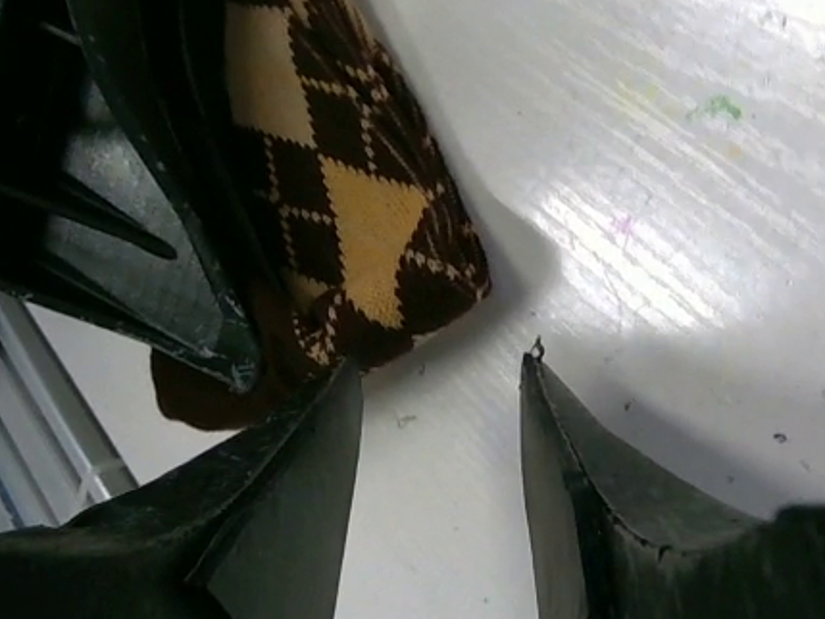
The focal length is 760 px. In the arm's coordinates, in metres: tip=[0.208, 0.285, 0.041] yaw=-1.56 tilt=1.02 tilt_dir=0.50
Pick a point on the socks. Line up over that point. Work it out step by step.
Socks: at (343, 195)
Spot straight below the gripper: (525, 362)
Offset right in the image ≈ -0.040 m
Offset up in the image ≈ 0.038 m
Image right, in the arm's axes = (cos(yaw), sin(yaw)) = (cos(-1.56), sin(-1.56)) = (0.011, -1.000)
Image up, in the arm's axes = (-sin(yaw), cos(yaw)) = (1.000, 0.011)
Move = offset right · image right + offset up · image up = -0.040 · (0.011, -1.000) + 0.038 · (1.000, 0.011) = (0.038, 0.040) m
New position = tip + move = (0.208, 0.285) + (0.038, 0.040) = (0.246, 0.325) m
Length of the move = √(0.038² + 0.040²) = 0.055 m
Lined up to begin with (within 0.02 m)? 0.055 ≥ 0.02, so no
